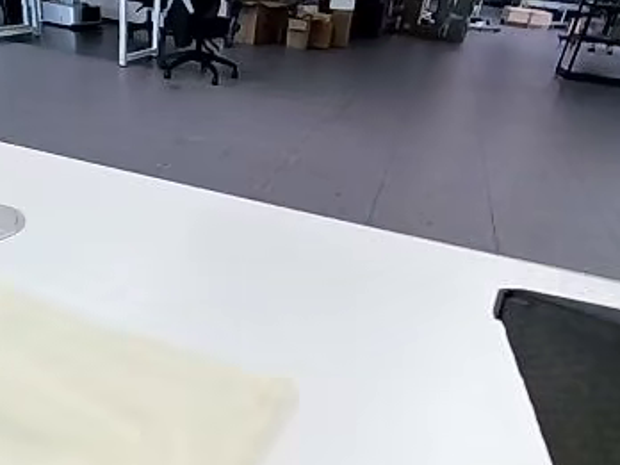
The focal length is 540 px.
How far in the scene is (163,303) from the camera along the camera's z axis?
13.03 inches

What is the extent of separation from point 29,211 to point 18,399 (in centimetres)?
20.4

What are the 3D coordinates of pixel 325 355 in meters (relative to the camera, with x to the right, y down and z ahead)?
(0.008, 0.071, 0.311)

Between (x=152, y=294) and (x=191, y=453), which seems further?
(x=152, y=294)

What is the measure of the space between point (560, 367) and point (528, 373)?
0.034 feet

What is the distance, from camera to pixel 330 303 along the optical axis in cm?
35.7

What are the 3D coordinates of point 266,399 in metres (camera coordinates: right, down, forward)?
(-0.022, 0.086, 0.273)

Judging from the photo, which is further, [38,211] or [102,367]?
[38,211]

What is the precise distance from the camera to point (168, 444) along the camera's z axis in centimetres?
23.8

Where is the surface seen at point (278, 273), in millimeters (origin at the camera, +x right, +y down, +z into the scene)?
(-22, 29, 380)

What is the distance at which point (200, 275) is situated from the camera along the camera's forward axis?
364mm

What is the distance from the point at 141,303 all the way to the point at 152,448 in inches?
4.42

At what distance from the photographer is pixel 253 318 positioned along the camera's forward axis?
331mm

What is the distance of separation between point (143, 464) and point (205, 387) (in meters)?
0.055

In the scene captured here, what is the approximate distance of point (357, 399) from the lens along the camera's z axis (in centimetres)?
28.5

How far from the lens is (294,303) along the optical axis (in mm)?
351

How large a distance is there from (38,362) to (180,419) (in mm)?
86

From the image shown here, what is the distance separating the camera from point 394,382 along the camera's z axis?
0.986 feet

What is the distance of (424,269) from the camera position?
16.40 inches

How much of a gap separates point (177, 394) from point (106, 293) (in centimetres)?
10.1
